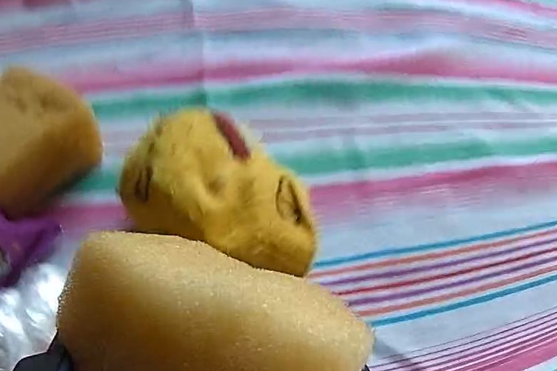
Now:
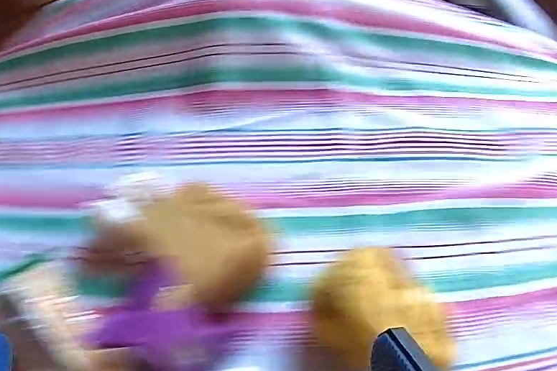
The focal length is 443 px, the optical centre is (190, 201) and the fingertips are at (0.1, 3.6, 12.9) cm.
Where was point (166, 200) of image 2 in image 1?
out of view
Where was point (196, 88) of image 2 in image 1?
out of view
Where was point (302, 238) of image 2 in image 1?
[140, 120]
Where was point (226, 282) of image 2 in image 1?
[43, 171]
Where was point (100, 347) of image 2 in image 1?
out of view
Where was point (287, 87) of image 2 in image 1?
out of view
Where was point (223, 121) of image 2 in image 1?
[65, 10]
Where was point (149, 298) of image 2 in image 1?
out of view
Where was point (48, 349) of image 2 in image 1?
out of view
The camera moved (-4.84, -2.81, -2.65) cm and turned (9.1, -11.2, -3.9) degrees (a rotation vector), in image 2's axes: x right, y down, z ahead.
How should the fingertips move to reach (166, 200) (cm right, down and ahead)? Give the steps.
Same point in image 1: out of view, so can't triangulate
Estimated depth ~ 25.6 cm
Right of the camera = (x - centre x) * depth / focal length = (166 - 190) * 25.6 / 443 = -1.4 cm
Down from the camera = (y - centre y) * depth / focal length = (200 - 201) * 25.6 / 443 = -0.1 cm
From the fingertips = (right, down, depth) - fingertips = (-1.4, -0.1, 25.6) - (0.1, 3.6, 12.9) = (-1.5, -3.7, 12.7) cm
Between the fingers? no
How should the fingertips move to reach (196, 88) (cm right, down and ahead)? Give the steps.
Same point in image 1: out of view, so can't triangulate
Estimated depth ~ 34.6 cm
Right of the camera ~ 0.5 cm
Down from the camera ~ -9.0 cm
From the fingertips = (right, down, depth) - fingertips = (0.5, -9.0, 34.6) - (0.1, 3.6, 12.9) = (0.4, -12.6, 21.7) cm
Between the fingers? no
